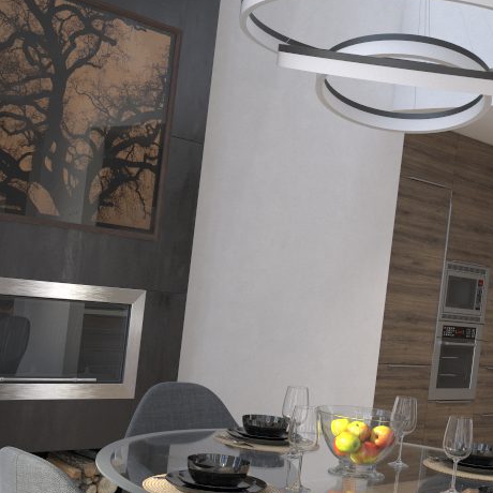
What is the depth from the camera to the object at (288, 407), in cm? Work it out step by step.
Edges: (304, 386), (289, 455)
Actual size across the line of sight ≈ 22.4 cm
Apparent size = sqrt((304 - 289)^2 + (455 - 386)^2) = 71 px
Focal length ≈ 950 px
Depth = focal length * actual size / apparent size = 950 * 22.4 / 71 = 299.7 cm
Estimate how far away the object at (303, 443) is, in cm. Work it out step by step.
Edges: (303, 405), (303, 491)
Actual size across the line of sight ≈ 22.8 cm
Apparent size = 491 - 405 = 86 px
Depth = focal length * actual size / apparent size = 950 * 22.8 / 86 = 251.9 cm
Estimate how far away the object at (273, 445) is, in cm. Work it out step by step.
Edges: (213, 436), (315, 450)
Actual size across the line of sight ≈ 34.9 cm
Apparent size = sqrt((315 - 213)^2 + (450 - 436)^2) = 103 px
Depth = focal length * actual size / apparent size = 950 * 34.9 / 103 = 321.9 cm
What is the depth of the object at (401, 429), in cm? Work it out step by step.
Edges: (403, 395), (399, 470)
Actual size across the line of sight ≈ 24.1 cm
Apparent size = sqrt((403 - 399)^2 + (470 - 395)^2) = 75 px
Depth = focal length * actual size / apparent size = 950 * 24.1 / 75 = 305.3 cm
